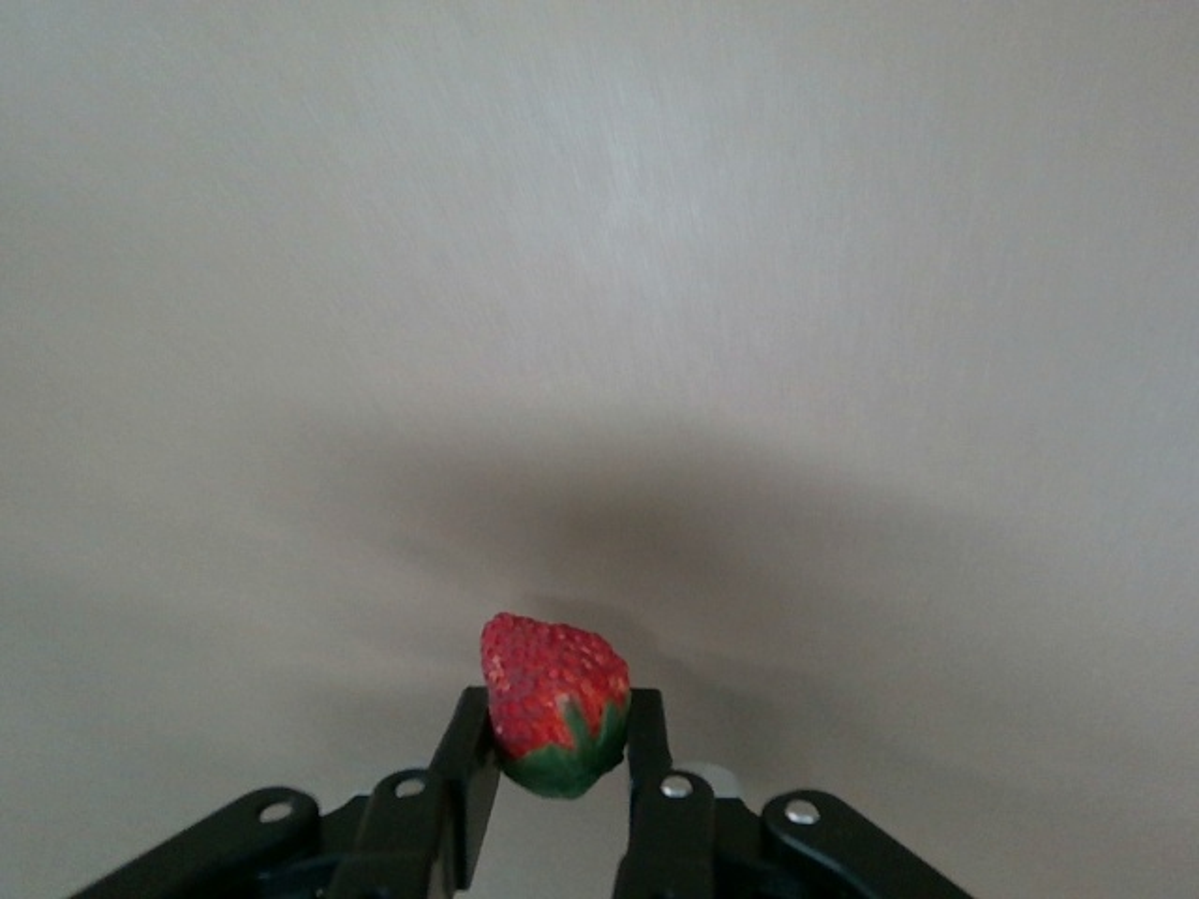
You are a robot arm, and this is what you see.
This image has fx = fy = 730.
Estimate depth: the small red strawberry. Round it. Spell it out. Fourteen centimetres
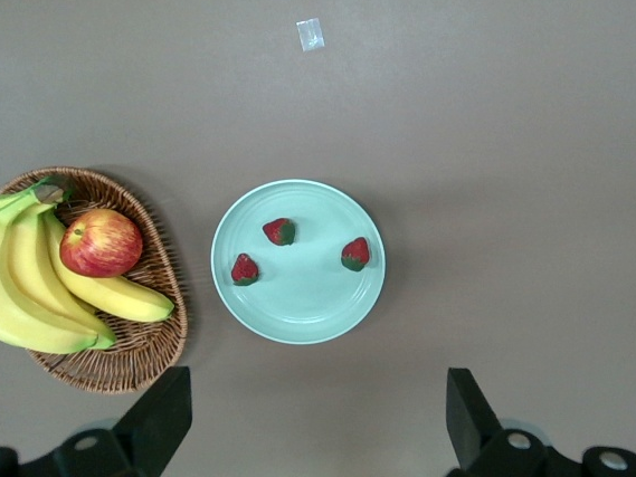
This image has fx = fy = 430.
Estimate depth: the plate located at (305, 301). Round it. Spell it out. Fifty-three centimetres
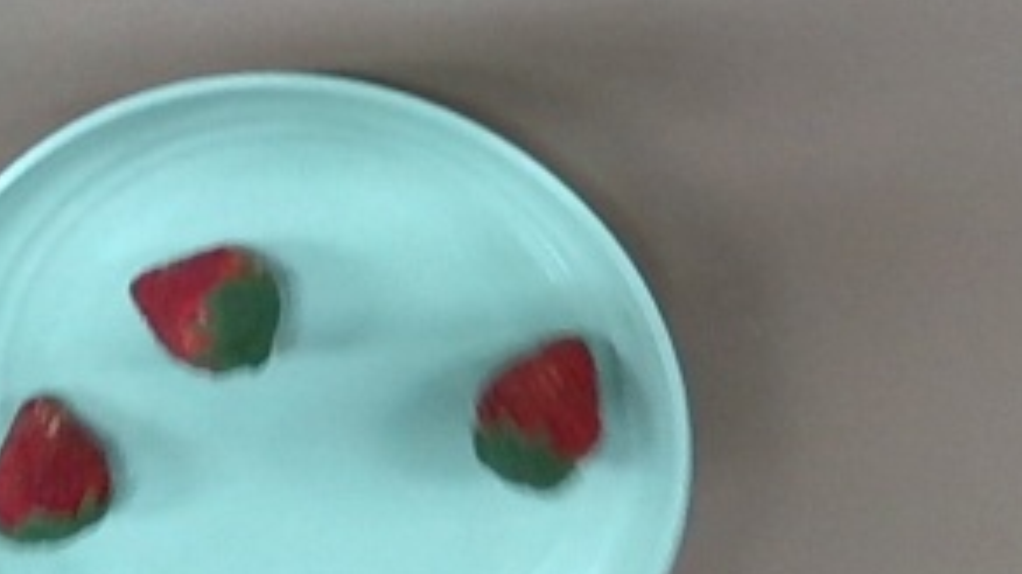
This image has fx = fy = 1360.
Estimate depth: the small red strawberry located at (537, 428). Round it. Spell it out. Thirty-four centimetres
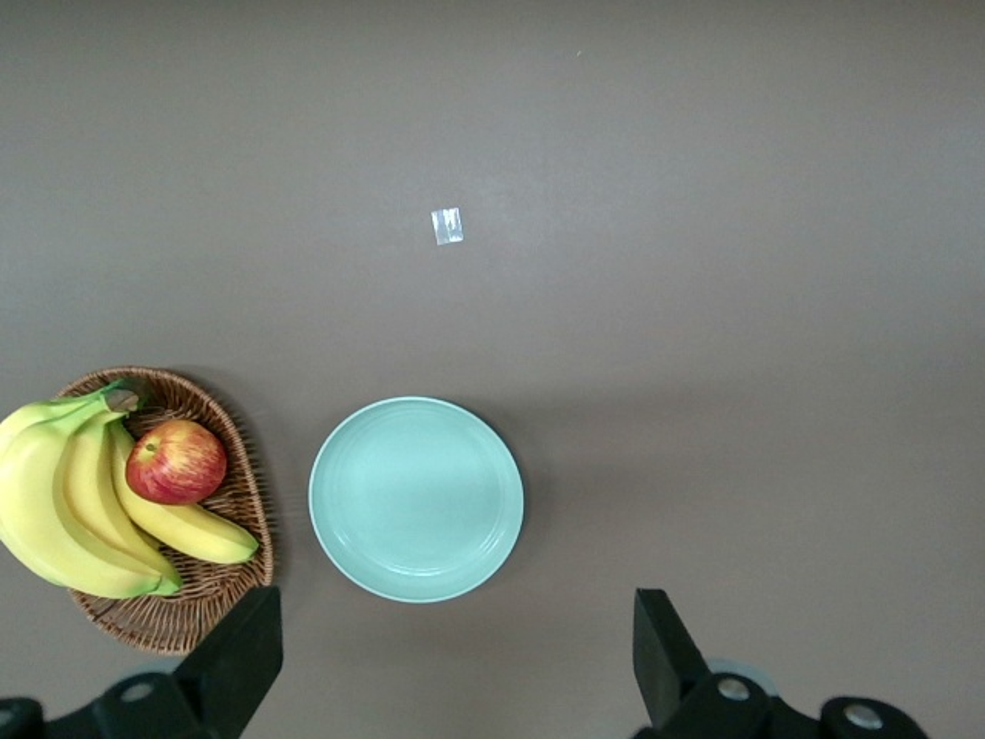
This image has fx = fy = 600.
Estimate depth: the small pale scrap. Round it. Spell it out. Fifty-three centimetres
